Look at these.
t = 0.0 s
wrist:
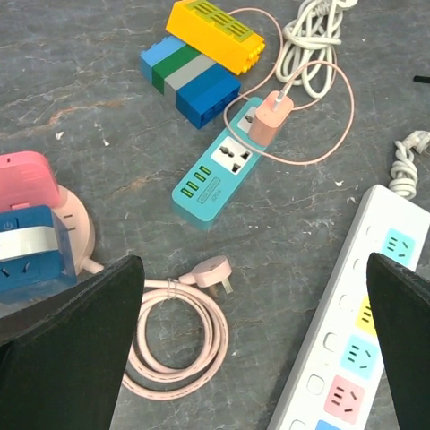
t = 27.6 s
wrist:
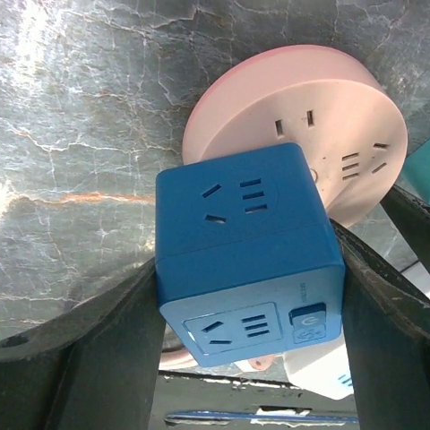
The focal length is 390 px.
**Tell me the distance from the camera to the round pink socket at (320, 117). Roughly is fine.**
6 in

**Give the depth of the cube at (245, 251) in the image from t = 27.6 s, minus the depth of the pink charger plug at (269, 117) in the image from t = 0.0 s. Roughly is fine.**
-10 in

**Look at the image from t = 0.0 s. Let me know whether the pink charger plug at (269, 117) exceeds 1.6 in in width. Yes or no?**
No

